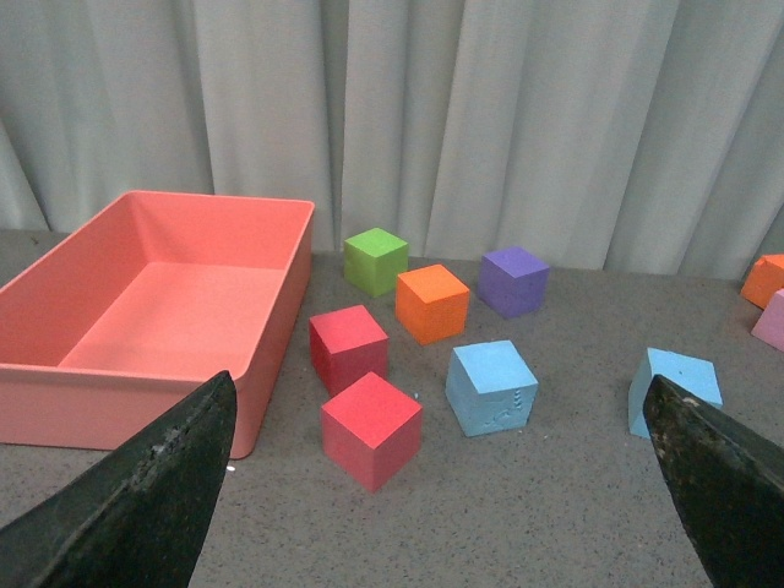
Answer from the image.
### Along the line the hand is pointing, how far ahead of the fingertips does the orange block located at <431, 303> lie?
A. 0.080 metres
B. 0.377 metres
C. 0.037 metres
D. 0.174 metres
B.

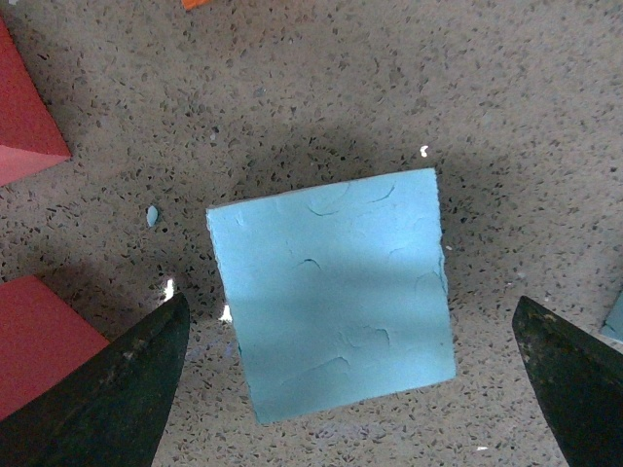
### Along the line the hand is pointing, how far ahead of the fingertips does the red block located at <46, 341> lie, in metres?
0.009 metres

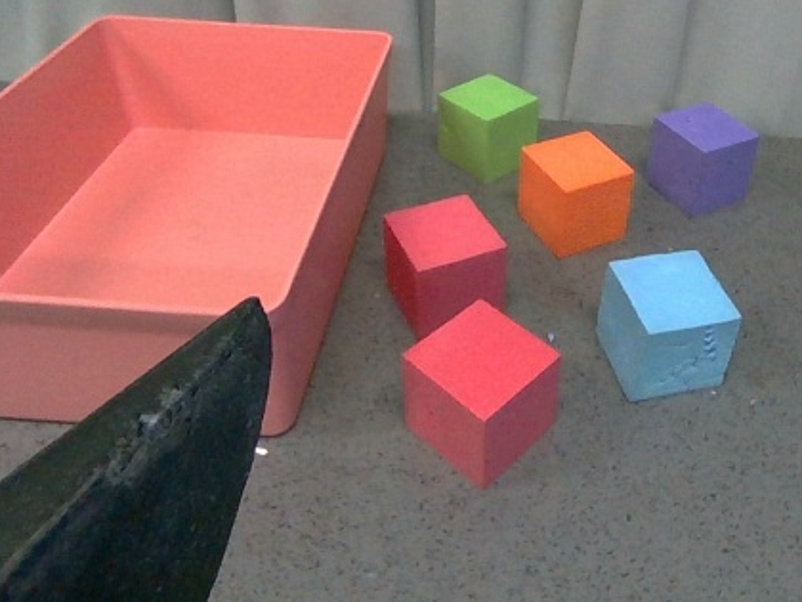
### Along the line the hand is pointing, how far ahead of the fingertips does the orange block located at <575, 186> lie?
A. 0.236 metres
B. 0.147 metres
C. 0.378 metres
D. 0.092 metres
C.

